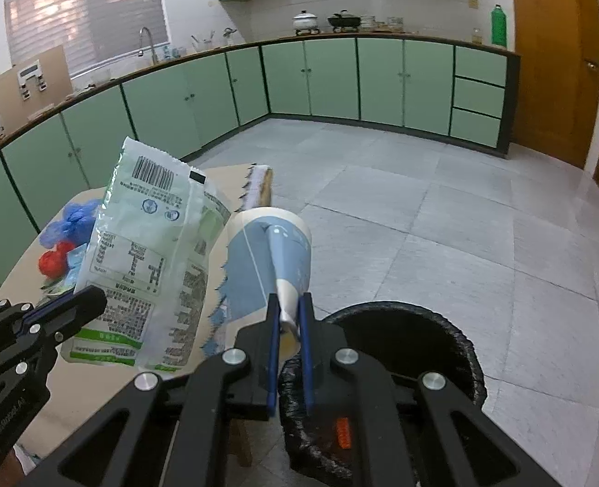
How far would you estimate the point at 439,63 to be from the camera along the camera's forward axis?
138.5cm

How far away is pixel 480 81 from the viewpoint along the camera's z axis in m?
1.29

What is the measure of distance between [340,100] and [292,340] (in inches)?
87.72

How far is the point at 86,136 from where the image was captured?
47.18 inches

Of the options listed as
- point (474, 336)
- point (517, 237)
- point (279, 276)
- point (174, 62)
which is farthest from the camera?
point (174, 62)

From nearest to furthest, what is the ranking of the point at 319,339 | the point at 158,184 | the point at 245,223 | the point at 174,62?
the point at 319,339, the point at 245,223, the point at 158,184, the point at 174,62

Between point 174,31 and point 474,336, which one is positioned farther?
point 174,31

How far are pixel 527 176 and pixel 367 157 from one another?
1090mm

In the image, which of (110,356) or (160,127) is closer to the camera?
(110,356)

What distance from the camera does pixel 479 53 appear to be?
1.17 m

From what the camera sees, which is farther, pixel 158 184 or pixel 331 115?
pixel 331 115

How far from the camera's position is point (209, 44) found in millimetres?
2038

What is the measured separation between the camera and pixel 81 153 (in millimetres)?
1208

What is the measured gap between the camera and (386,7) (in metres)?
1.63

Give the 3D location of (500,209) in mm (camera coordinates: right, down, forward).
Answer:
(982, -156, 1109)

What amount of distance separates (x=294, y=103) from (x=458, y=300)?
2.08m

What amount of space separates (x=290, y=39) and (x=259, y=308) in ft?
7.90

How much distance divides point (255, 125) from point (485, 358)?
2.38 m

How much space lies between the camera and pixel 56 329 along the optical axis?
90 millimetres

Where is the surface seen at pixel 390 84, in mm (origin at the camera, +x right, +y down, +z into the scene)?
(654, -1107, 1685)

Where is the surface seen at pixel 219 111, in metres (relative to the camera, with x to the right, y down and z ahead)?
(-0.617, -1.022, 1.949)

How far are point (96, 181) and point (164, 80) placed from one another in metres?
0.79

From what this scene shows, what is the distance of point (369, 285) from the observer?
0.89m
